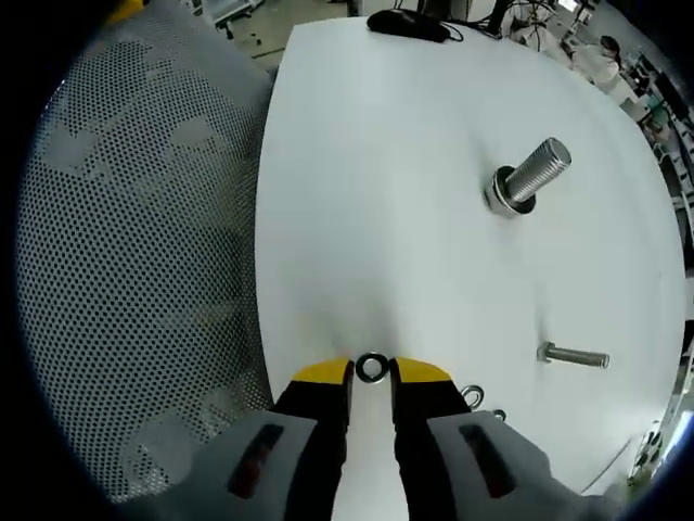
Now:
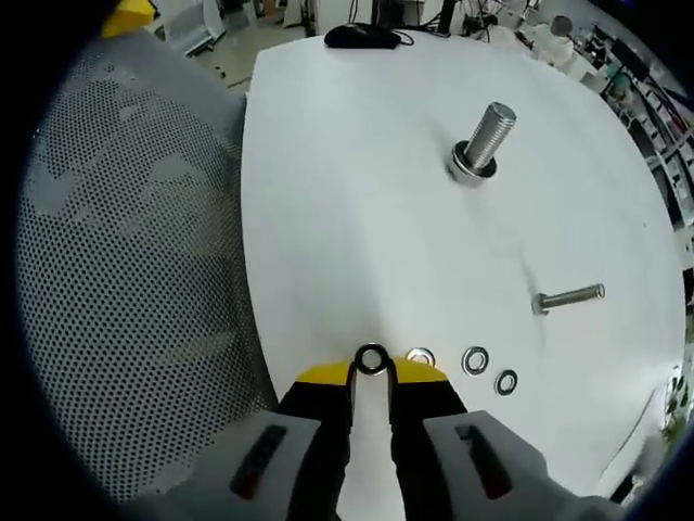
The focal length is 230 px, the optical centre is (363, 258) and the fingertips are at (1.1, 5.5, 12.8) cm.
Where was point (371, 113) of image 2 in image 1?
[411, 114]
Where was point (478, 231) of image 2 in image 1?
[502, 268]
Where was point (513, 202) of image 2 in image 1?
[543, 241]
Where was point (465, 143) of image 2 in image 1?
[509, 171]
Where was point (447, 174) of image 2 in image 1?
[482, 198]
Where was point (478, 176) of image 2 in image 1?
[514, 210]
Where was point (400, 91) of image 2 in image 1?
[446, 95]
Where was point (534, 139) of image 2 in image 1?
[575, 174]
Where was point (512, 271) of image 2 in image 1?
[526, 315]
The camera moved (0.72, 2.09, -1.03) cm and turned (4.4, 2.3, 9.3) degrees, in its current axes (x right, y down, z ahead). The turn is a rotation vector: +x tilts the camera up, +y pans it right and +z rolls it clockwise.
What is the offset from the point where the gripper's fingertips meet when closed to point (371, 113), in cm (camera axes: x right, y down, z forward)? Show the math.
Same point in image 1: (411, 114)
Lens distortion: large, but it mostly cancels out here
With the camera's turn undone = (411, 114) rotated by (-4.4, -2.3, -9.3) degrees = (378, 133)
Parallax in y = 133 − 113 = 20 px
Pixels from centre = 133 − 258 = -125 px
Depth = (focal length × move down − pixels from centre × move ahead) ÷ parallax = (230 × 2.09 − (-125) × (-1.03)) ÷ 20 = (480.7 − 128.75) ÷ 20 = 351.95 ÷ 20 = 17.6 cm
Right of the camera ≈ 0.7 cm
Down from the camera ≈ -12.9 cm
Offset = (right, down, depth) − fingertips = (0.7, -12.9, 17.6) − (1.1, 5.5, 12.8) = (-0.4, -18.4, 4.8) cm
Between the fingers? no
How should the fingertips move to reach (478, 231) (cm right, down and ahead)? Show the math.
Same point in image 1: (502, 268)
Lens distortion: large, but it mostly cancels out here
With the camera's turn undone = (502, 268) rotated by (-4.4, -2.3, -9.3) degrees = (491, 264)
Parallax in y = 264 − 231 = 33 px
Pixels from centre = 264 − 258 = 6 px
Depth = (focal length × move down − pixels from centre × move ahead) ÷ parallax = (230 × 2.09 − 6 × (-1.03)) ÷ 33 = (480.7 − (-6.18)) ÷ 33 = 486.88 ÷ 33 = 14.8 cm
Right of the camera ≈ 8.2 cm
Down from the camera ≈ -1.9 cm
Offset = (right, down, depth) − fingertips = (8.2, -1.9, 14.8) − (1.1, 5.5, 12.8) = (7.1, -7.4, 2.0) cm
Between the fingers? no
